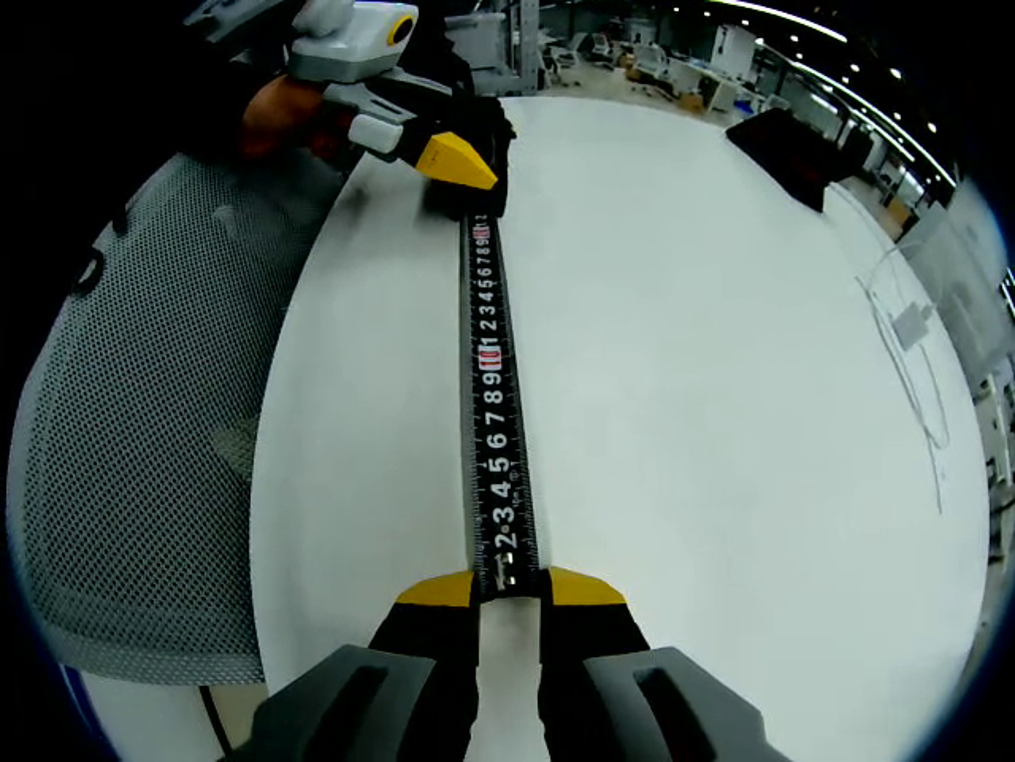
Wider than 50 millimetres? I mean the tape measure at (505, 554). no
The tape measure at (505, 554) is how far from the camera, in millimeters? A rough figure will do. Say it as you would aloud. one hundred nine millimetres
